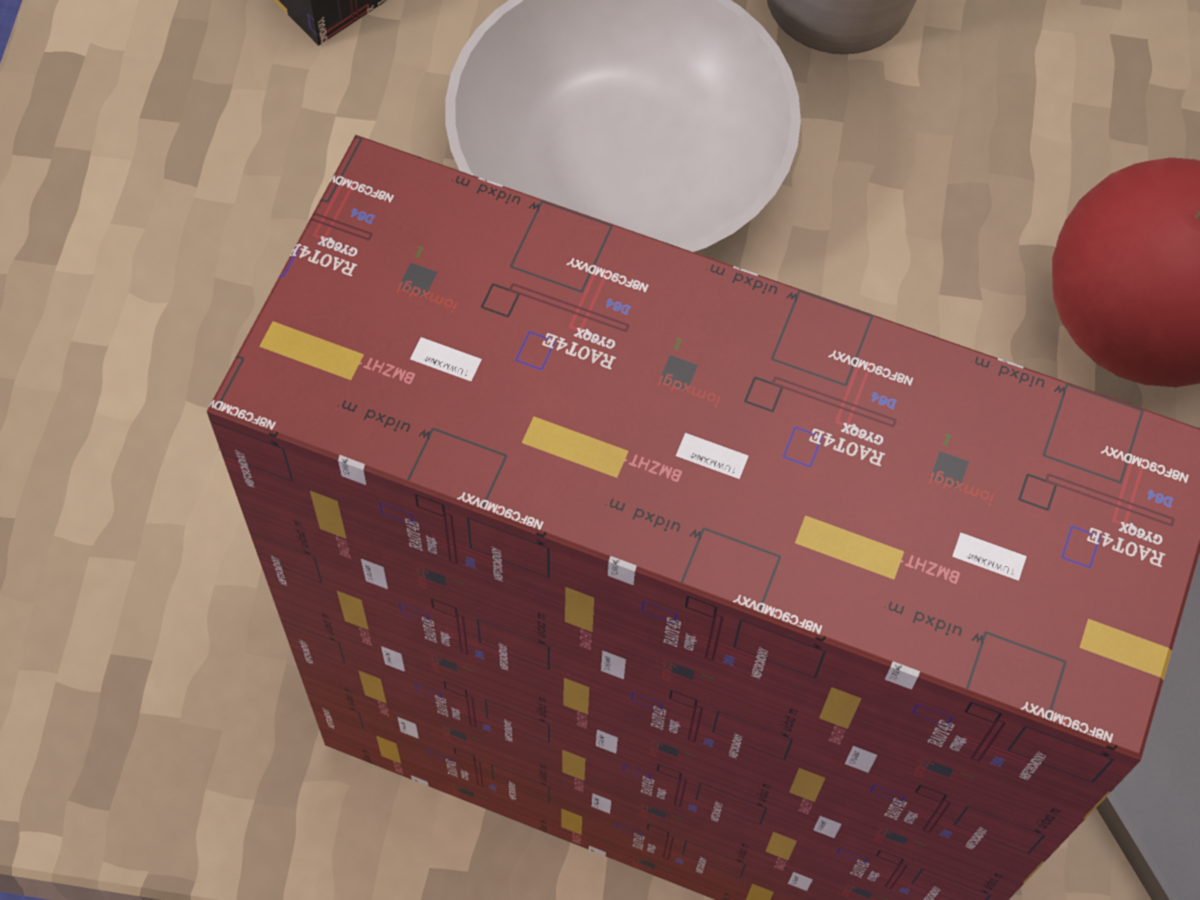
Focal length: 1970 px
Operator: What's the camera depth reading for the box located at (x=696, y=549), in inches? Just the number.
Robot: 13.6
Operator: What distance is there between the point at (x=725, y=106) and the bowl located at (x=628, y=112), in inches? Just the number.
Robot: 1.2
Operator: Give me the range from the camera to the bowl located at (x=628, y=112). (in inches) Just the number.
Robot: 24.8
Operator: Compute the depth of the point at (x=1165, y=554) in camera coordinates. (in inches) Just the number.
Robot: 13.7
